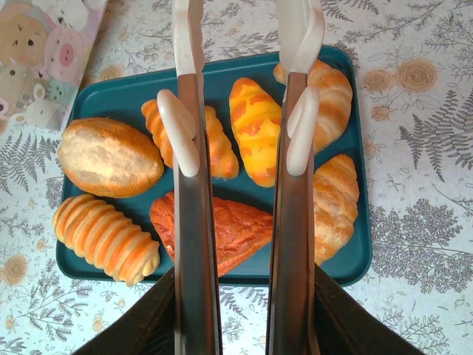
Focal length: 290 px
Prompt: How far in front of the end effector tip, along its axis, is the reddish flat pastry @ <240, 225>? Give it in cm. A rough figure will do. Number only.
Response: 16

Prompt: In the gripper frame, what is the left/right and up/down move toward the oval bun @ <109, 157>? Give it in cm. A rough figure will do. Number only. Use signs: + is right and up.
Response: [-15, -5]

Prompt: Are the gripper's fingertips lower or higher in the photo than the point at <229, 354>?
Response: higher

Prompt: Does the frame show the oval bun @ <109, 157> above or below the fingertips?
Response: above

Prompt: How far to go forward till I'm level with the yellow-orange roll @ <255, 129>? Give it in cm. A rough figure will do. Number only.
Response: 22

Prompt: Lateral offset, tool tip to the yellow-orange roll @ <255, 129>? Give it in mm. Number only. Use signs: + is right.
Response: 16

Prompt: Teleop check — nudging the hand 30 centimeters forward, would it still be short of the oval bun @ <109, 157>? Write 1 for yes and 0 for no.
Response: 0

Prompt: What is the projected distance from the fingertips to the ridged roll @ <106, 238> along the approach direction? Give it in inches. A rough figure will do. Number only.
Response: 7

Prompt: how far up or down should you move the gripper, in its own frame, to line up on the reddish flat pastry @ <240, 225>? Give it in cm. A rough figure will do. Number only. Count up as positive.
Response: -10

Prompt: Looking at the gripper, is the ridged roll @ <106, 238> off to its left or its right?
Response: left

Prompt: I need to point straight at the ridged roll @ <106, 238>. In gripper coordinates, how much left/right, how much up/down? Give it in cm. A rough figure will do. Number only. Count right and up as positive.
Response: [-15, -13]

